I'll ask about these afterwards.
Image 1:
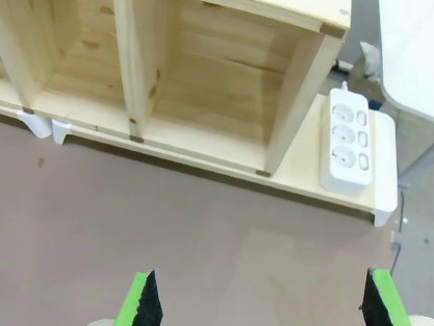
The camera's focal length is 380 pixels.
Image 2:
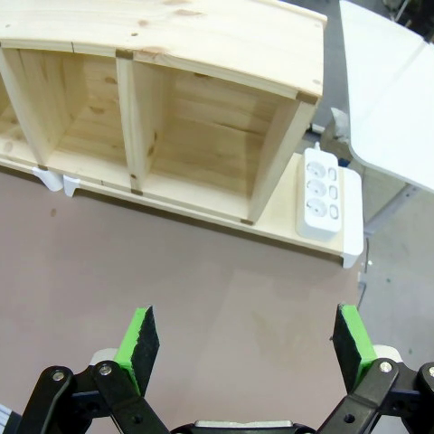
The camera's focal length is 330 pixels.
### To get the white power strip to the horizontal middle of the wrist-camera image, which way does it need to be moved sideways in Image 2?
left

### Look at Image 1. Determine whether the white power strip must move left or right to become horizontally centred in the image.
left

